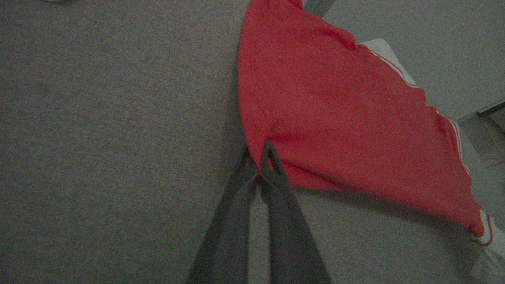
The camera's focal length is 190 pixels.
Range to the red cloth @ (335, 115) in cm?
20.0 centimeters.
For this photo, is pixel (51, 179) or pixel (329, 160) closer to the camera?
Pixel (51, 179).
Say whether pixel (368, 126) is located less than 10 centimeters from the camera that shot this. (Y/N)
N.
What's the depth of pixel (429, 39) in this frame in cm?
64.3 centimeters.
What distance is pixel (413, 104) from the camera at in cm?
30.9 centimeters.
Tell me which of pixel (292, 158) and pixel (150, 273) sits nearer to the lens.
Pixel (150, 273).
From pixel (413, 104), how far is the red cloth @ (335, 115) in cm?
21.0 centimeters.
